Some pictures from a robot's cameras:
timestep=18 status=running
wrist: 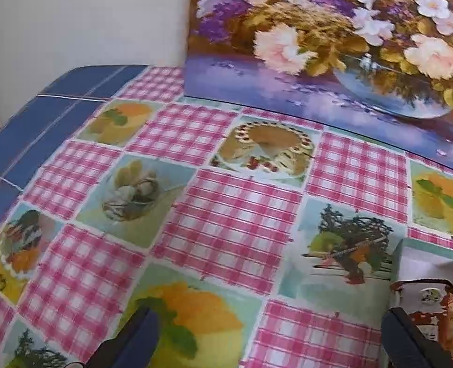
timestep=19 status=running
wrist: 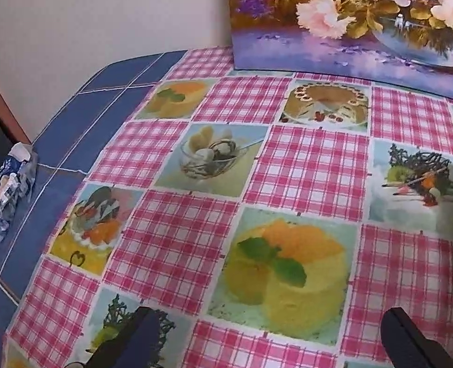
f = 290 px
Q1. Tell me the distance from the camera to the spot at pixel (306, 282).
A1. 229 millimeters

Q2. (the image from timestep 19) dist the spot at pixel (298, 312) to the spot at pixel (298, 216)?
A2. 94 millimeters

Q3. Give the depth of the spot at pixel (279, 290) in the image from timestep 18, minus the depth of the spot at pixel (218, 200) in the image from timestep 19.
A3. -73 millimeters

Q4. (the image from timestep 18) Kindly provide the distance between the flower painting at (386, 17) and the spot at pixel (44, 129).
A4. 585 millimeters

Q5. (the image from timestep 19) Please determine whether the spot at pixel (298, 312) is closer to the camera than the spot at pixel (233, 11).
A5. yes

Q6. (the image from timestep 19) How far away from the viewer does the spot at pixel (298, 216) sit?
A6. 272 millimeters

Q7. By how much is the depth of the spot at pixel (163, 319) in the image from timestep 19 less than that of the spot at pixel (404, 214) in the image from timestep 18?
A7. 40 millimeters

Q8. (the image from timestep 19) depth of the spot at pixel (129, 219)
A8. 327 millimeters

